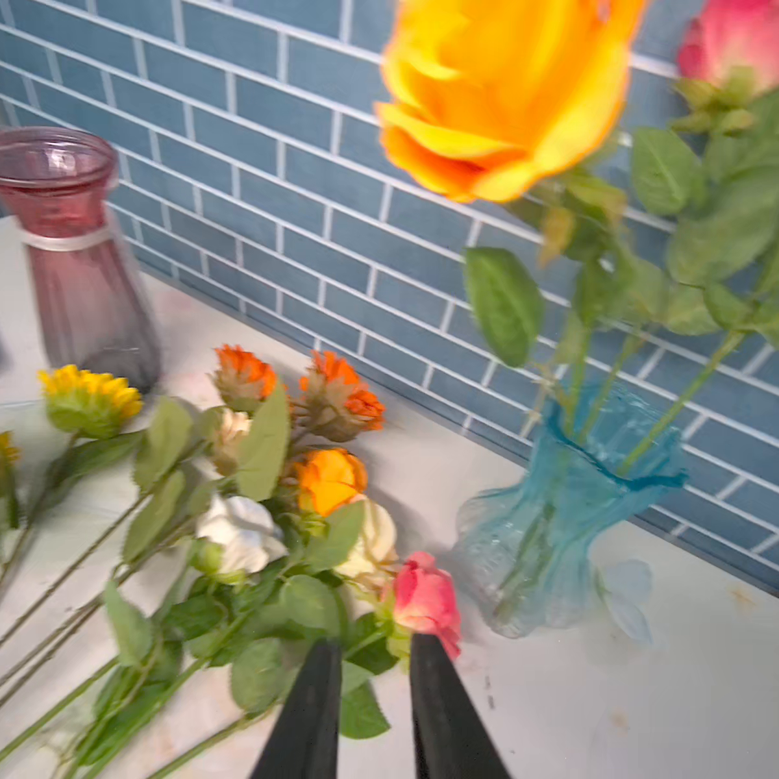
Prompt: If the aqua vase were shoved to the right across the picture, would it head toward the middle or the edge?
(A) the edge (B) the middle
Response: A

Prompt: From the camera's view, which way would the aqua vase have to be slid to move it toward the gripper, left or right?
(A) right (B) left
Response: B

